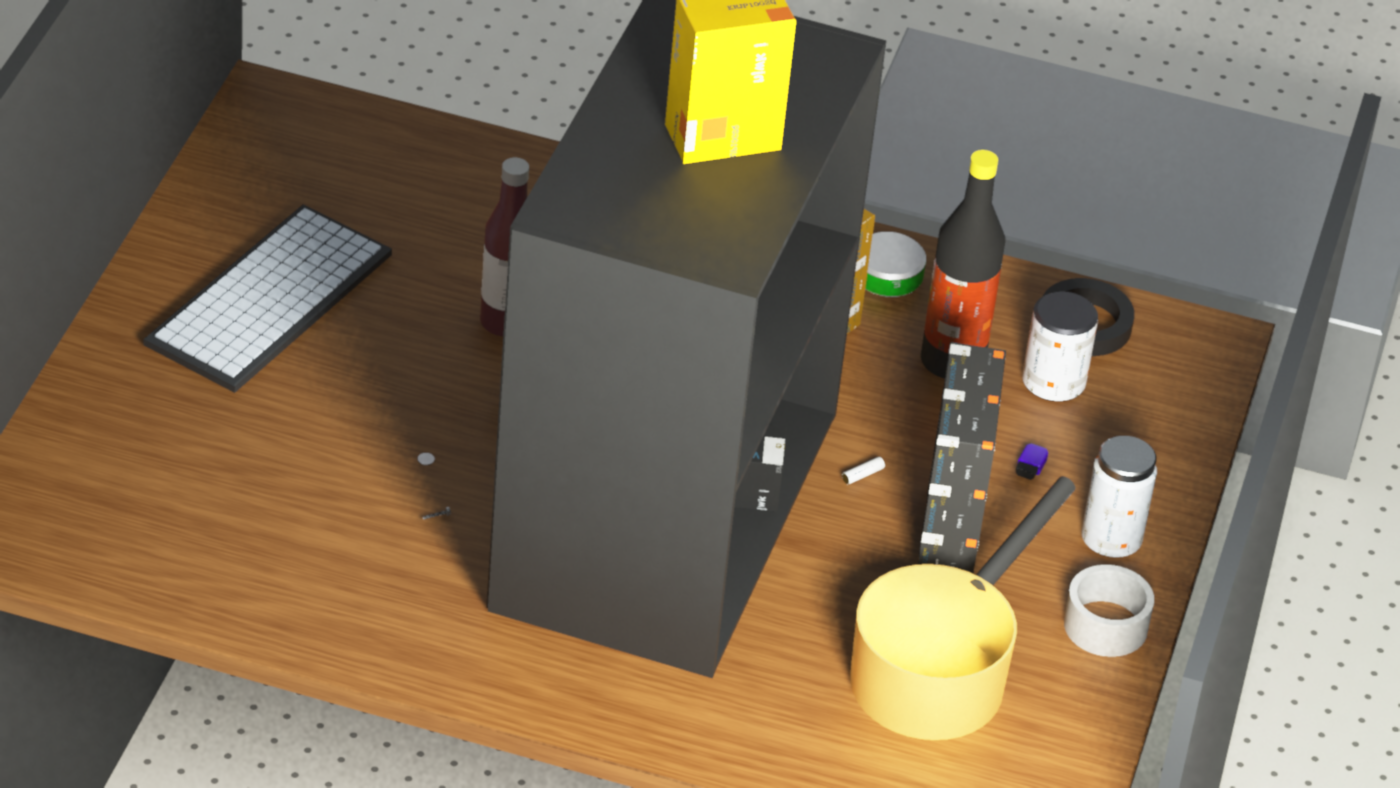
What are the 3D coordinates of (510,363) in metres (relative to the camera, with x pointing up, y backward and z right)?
(0.031, -4.468, -0.193)

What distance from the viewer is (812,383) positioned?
4.955m

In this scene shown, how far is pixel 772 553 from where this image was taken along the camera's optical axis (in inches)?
189.58

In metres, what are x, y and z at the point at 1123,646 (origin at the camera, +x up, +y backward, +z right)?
(-0.273, -4.732, 0.458)

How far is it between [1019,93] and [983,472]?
5.822 feet

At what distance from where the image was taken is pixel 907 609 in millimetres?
4722

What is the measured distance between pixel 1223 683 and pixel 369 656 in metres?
0.942

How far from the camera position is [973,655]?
15.481ft

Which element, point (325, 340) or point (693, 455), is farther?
point (325, 340)

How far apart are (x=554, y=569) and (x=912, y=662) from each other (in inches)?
15.80

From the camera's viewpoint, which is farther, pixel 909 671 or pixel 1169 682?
pixel 1169 682

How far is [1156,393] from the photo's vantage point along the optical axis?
5.057 m

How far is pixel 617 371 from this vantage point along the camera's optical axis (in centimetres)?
442.6

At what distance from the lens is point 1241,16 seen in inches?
276.37

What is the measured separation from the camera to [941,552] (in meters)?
4.767

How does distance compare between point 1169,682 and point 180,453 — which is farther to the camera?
point 1169,682

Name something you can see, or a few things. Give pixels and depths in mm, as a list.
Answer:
- bottle (965, 270): 4934 mm

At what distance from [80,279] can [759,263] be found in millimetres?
1006
